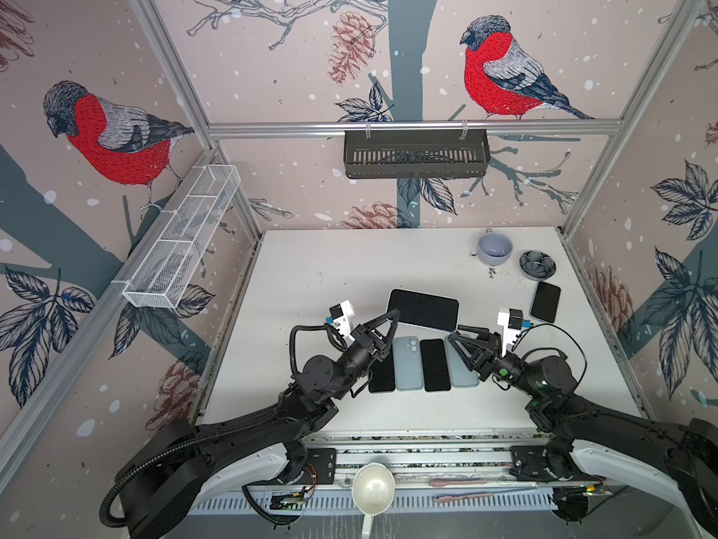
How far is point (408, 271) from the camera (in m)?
1.135
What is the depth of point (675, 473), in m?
0.428
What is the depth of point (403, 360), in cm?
90.8
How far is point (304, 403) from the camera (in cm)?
60.1
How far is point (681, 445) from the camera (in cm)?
45.6
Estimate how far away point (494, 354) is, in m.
0.633
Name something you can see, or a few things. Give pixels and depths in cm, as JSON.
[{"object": "black phone", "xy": [436, 375], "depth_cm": 88.4}, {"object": "white ladle", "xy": [373, 484], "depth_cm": 71.4}, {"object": "lavender cup", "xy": [494, 249], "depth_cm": 114.6}, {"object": "dark grey small bowl", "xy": [536, 265], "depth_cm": 111.7}, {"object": "red pen on rail", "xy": [461, 497], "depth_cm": 68.5}, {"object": "black phone right side", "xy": [545, 306], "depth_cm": 101.7}]
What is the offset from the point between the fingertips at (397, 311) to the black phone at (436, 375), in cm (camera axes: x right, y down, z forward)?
10.6, 20.4, 19.6
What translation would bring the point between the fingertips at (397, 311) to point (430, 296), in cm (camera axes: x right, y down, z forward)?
7.0, -3.0, 1.1
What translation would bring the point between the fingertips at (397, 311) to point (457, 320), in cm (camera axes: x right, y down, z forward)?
12.3, 1.5, -2.0
